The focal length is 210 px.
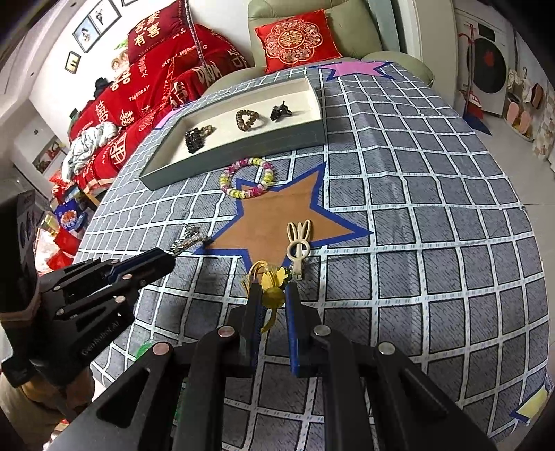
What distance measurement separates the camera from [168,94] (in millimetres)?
980

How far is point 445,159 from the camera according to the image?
17.4 centimetres

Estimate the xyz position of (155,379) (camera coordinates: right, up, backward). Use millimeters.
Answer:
(-35, -43, -47)

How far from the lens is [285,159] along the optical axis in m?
0.244

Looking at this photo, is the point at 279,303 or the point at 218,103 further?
the point at 218,103

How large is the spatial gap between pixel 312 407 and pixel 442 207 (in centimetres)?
19.6

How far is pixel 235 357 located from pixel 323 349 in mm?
31

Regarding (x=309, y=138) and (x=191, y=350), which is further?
(x=309, y=138)

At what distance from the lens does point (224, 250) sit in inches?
7.98

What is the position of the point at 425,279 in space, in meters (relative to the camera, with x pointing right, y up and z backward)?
(0.115, -0.032, -0.127)

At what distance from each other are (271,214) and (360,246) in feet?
0.292

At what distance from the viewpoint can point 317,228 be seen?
0.182m

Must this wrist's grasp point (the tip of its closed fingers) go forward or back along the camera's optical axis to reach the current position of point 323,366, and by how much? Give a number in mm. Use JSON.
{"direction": "back", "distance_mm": 68}

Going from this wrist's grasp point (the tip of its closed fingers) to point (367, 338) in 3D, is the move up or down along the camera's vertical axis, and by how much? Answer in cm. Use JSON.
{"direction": "down", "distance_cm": 3.3}

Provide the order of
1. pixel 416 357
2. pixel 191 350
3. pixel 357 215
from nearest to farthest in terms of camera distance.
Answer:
pixel 191 350
pixel 416 357
pixel 357 215

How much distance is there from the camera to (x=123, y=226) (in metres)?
0.300

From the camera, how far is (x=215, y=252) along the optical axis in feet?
0.670

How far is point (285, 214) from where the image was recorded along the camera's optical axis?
201 millimetres

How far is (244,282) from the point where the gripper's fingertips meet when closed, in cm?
5.3

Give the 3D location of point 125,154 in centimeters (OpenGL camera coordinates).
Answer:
(-108.6, 61.3, -122.5)

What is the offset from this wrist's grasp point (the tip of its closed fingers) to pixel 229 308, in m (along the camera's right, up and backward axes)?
(-0.037, -0.023, -0.039)

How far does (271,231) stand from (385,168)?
135mm

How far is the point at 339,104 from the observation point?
28.4 centimetres

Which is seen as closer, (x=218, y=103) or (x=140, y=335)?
(x=140, y=335)

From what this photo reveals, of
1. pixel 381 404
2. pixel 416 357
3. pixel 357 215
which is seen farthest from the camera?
pixel 357 215

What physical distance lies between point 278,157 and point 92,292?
0.252m

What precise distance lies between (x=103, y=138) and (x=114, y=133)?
0.481 ft
